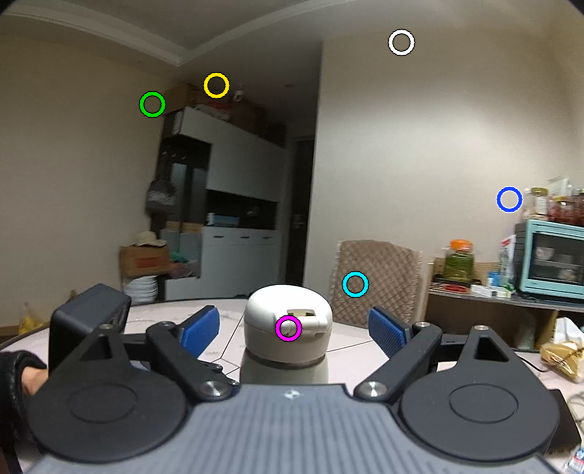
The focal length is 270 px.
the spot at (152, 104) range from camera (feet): 6.9
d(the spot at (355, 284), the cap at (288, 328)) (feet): 3.9
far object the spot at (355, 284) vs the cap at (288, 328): spot at (355, 284)
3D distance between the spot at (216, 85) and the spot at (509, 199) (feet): 8.8
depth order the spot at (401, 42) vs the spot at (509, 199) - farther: spot at (401, 42)
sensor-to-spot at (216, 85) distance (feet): 7.7
